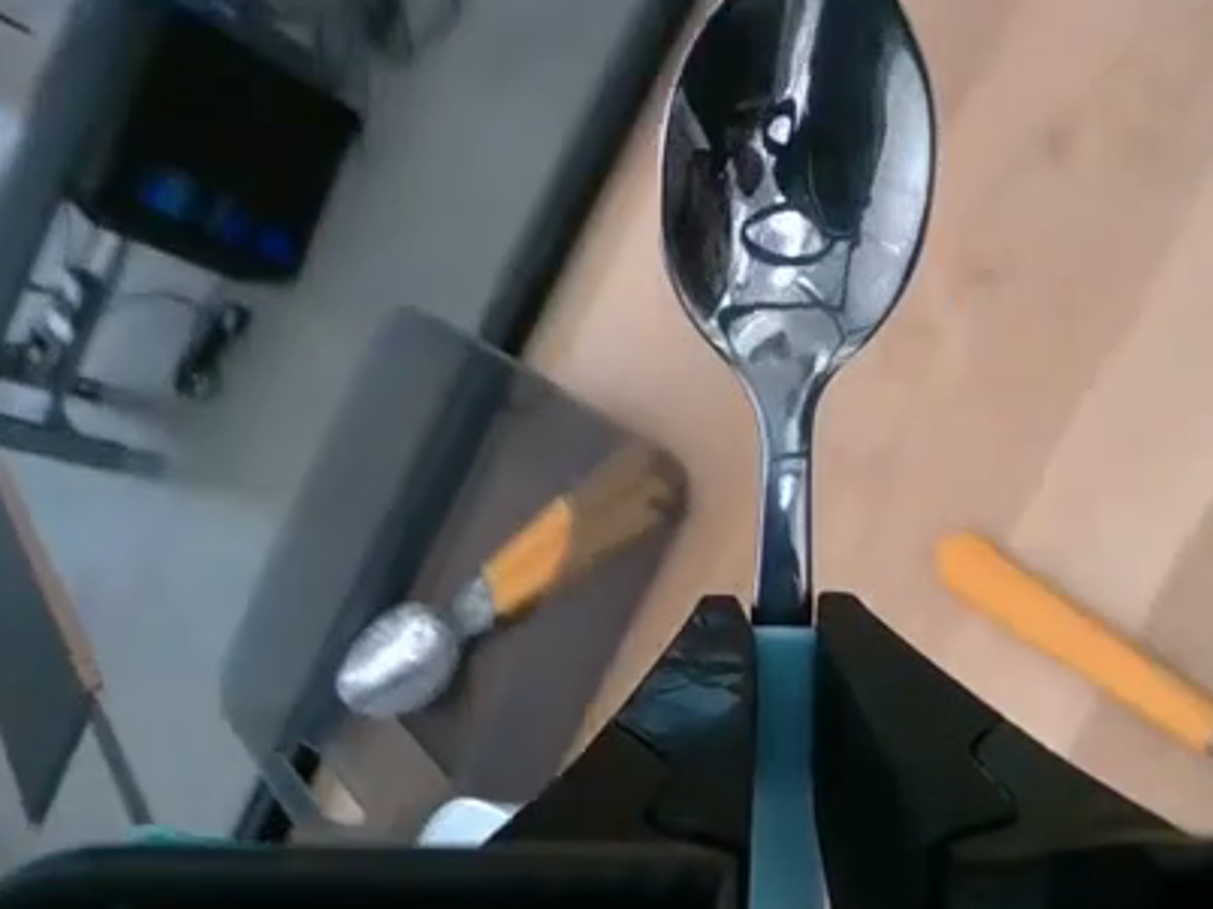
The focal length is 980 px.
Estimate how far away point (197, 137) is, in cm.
209.1
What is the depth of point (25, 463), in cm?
316.2
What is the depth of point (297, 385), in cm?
224.4
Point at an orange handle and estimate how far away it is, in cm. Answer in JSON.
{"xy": [982, 575], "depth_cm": 29.7}
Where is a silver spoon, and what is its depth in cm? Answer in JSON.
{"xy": [801, 98], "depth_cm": 10.6}
